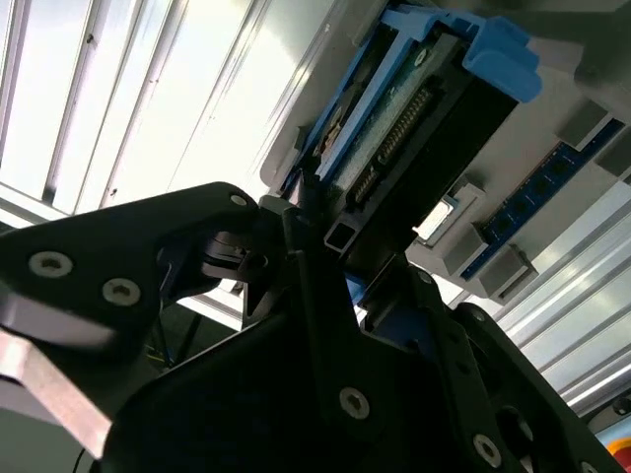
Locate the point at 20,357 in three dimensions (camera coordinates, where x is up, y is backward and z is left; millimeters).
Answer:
(-20, -63, 48)

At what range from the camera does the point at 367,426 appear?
0.201 ft

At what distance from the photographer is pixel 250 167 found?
0.273 m

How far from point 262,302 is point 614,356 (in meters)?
0.387

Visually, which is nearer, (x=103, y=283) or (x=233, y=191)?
(x=103, y=283)

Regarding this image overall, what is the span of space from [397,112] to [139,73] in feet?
0.655

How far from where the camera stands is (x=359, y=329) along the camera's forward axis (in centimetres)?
8.2

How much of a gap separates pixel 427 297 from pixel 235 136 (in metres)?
0.192

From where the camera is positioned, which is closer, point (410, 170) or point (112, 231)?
point (112, 231)

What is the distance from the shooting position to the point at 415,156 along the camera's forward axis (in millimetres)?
99

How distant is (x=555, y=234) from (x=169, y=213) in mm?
278

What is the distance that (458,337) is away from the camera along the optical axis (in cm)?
9.4

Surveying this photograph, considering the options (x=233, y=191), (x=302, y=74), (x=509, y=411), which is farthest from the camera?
(x=302, y=74)

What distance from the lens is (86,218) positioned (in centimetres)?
7.9

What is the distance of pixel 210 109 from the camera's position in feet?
0.832

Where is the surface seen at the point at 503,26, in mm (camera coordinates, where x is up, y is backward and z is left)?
(49, -91, -44)

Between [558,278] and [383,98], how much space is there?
255 mm

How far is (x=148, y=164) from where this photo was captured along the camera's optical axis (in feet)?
0.907

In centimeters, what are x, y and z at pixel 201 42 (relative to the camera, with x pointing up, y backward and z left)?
(11.5, -23.3, 6.7)

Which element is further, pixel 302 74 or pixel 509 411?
pixel 302 74

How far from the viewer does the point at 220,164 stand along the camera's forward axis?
0.896 ft

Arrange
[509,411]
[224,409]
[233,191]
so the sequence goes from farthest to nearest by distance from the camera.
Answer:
[233,191] > [509,411] > [224,409]

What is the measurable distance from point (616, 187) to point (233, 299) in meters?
0.299
